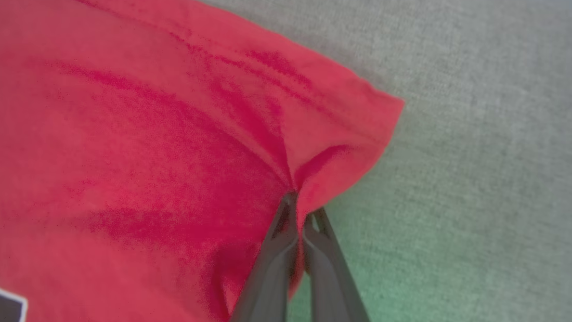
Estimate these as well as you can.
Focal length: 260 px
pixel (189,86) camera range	101 mm
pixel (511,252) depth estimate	114 mm
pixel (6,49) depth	103 mm
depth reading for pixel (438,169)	114 mm
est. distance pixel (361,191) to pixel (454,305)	68 mm
